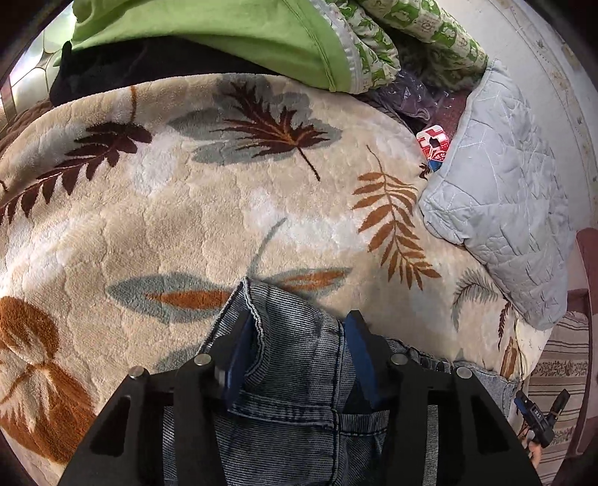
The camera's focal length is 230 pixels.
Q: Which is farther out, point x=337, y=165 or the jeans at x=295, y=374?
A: Probably point x=337, y=165.
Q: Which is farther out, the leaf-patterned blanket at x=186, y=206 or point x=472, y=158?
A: Probably point x=472, y=158.
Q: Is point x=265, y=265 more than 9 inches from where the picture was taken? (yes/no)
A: no
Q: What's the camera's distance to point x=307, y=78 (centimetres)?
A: That's 19.2 centimetres.
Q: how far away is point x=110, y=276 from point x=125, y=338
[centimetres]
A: Close to 3.7 centimetres.
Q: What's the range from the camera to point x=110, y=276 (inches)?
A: The camera is 4.0 inches from point x=110, y=276.
